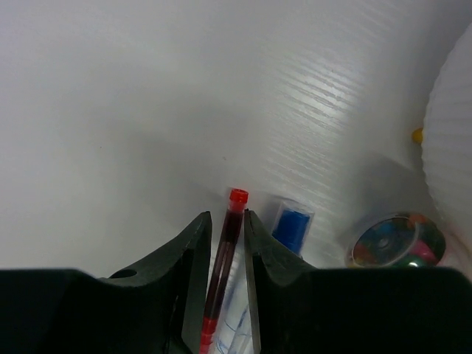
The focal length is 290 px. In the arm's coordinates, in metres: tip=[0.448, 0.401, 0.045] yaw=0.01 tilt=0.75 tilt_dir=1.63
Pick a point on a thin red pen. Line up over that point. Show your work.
Thin red pen: pixel (238, 197)
Spot straight below the gripper: (228, 214)
Error right in the picture ~ 0.006 m
Error up in the picture ~ 0.009 m
Picture right, in the arm's axes = (cos(yaw), sin(yaw)) = (cos(0.01), sin(0.01)) = (1.000, 0.010)
Picture up, in the arm's axes = (-sin(yaw), cos(yaw)) = (-0.010, 1.000)
Move = error right * picture right + error up * picture up = 0.006 * (1.000, 0.010) + 0.009 * (-0.010, 1.000) = (0.006, 0.009) m
New position = tip + move = (0.448, 0.401) + (0.006, 0.009) = (0.454, 0.410) m
Distance to move = sqrt(0.006**2 + 0.009**2) = 0.011 m
Lined up before the move (within 0.02 m)? 0.011 < 0.02, so yes
